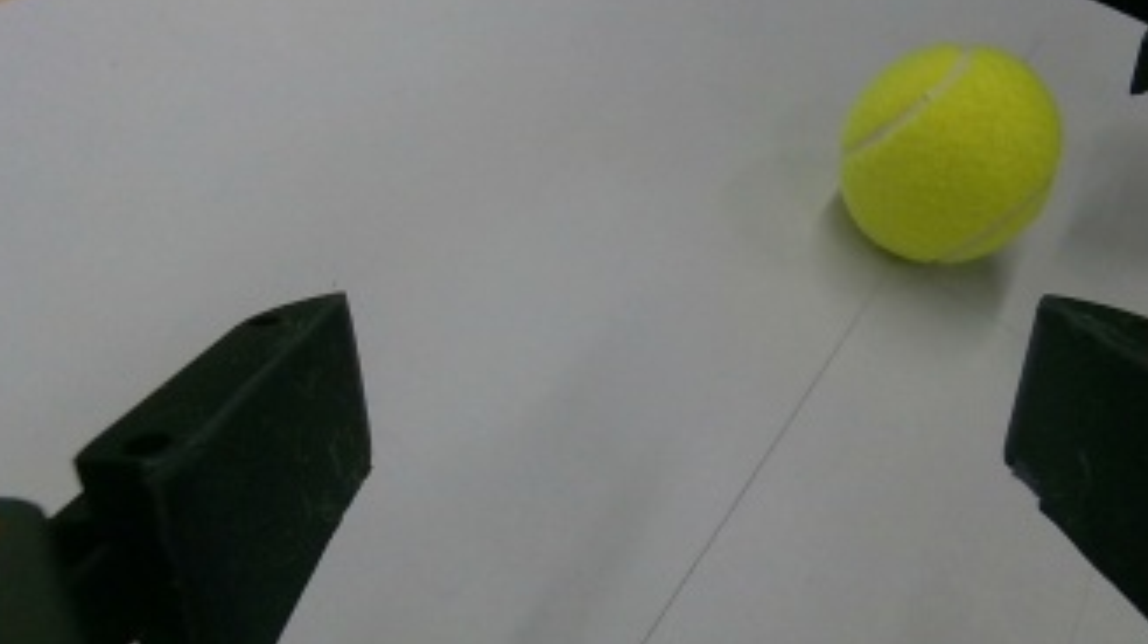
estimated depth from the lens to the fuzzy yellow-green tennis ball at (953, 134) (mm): 216
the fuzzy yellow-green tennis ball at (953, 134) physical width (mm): 62
